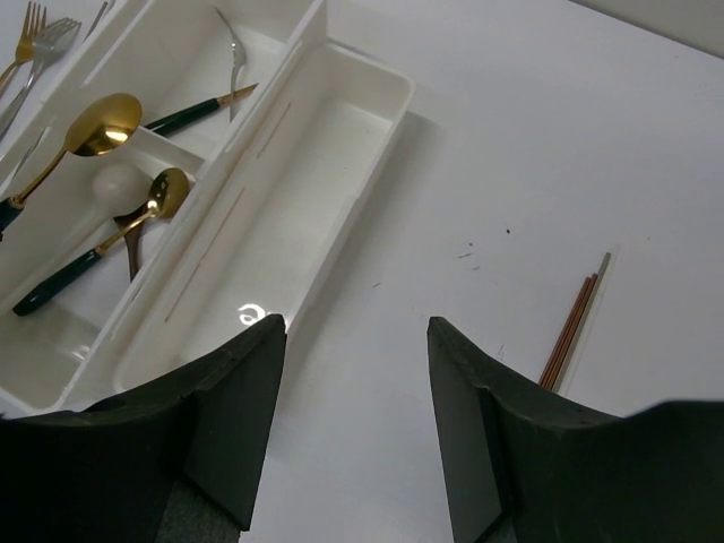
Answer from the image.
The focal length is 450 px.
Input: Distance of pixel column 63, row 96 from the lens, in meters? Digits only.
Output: 0.334
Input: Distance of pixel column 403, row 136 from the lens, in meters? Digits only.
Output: 0.415
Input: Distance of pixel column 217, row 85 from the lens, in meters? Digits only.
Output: 0.427
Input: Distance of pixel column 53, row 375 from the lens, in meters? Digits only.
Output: 0.366
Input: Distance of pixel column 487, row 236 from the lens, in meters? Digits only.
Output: 0.391
